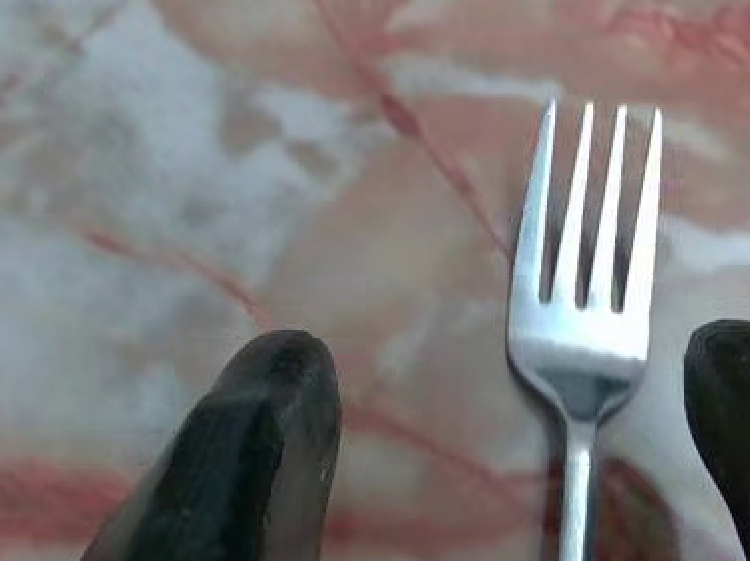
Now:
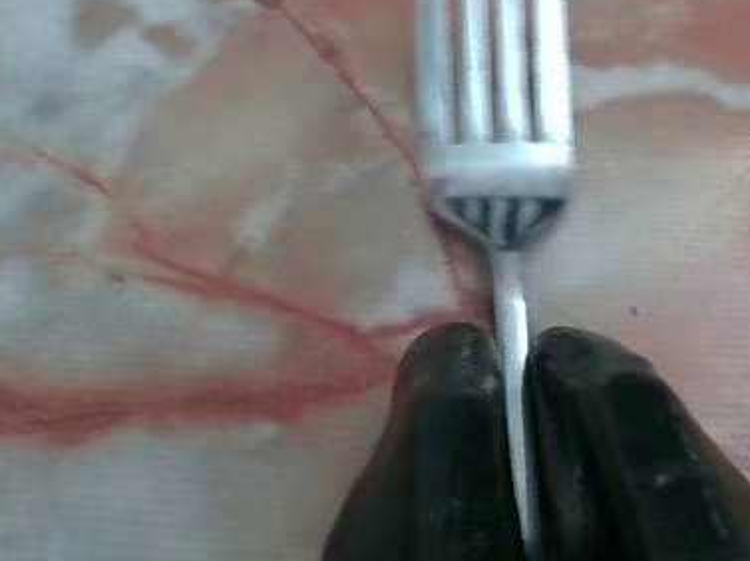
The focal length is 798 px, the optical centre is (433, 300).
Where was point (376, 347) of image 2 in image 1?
[511, 493]
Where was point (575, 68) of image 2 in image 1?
[696, 231]
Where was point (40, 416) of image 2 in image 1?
hidden
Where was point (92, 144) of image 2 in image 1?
[238, 255]
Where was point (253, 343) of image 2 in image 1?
[393, 476]
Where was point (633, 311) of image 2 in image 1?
hidden
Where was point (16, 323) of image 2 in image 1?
[165, 430]
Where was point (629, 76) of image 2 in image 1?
[746, 245]
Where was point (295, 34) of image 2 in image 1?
[432, 166]
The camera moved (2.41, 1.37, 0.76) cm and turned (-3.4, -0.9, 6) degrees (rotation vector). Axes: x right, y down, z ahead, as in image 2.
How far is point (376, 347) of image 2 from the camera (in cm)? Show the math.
In image 1: (511, 493)
Lens distortion: small
With the camera's turn undone = (511, 493) rotated by (3.4, 0.9, -6) degrees = (540, 434)
Disparity in x = 540 - 376 = 164 px
Pixels from centre = 540 - 433 = 107 px
Depth = (focal length * move right - pixels from centre * move ahead) / disparity = (798 * 2.41 - 107 * 0.76) / 164 = (1923.18 - 81.32) / 164 = 1841.86 / 164 = 11.2 cm
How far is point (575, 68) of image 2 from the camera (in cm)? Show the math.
In image 1: (696, 231)
Lens distortion: small
With the camera's turn undone = (696, 231) rotated by (3.4, 0.9, -6) degrees = (701, 154)
Disparity in x = 701 - 575 = 126 px
Pixels from centre = 701 - 433 = 268 px
Depth = (focal length * move right - pixels from centre * move ahead) / disparity = (798 * 2.41 - 268 * 0.76) / 126 = (1923.18 - 203.68) / 126 = 1719.5 / 126 = 13.6 cm
